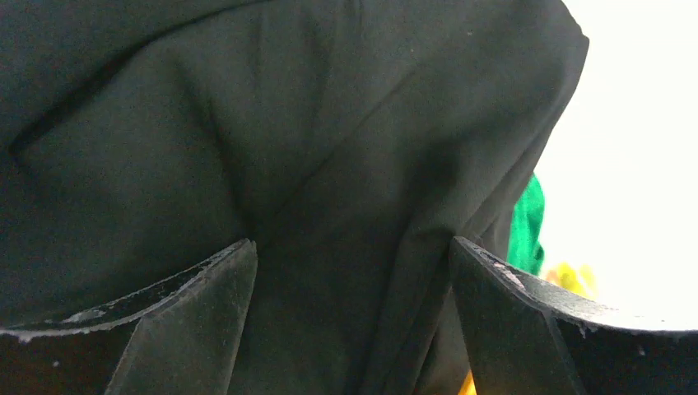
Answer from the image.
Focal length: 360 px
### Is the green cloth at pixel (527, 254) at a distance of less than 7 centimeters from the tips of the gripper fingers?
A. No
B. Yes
A

